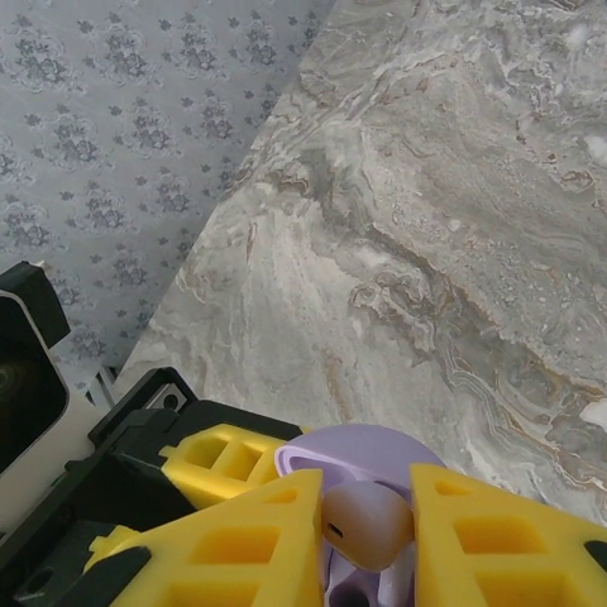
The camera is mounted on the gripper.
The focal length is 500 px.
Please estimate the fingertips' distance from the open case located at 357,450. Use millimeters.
12
